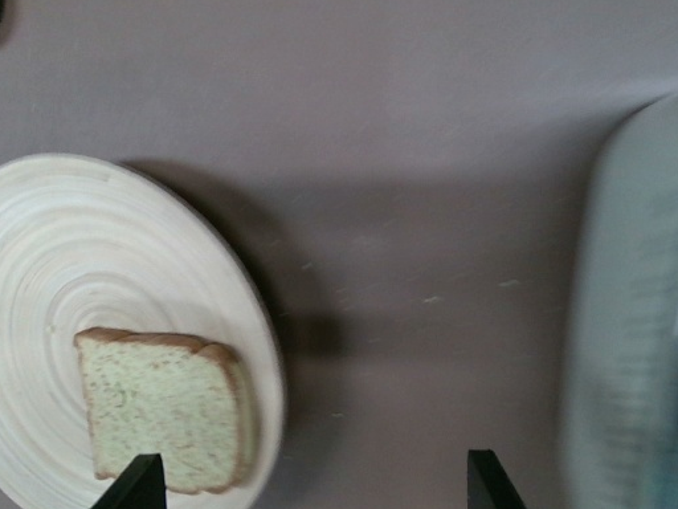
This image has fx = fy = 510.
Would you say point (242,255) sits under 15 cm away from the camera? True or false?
False
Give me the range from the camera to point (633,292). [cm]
~16.0 cm
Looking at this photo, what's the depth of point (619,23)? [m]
~0.270 m
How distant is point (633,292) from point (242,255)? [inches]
~10.2 in
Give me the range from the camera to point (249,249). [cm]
~36.0 cm
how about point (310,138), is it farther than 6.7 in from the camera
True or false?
True
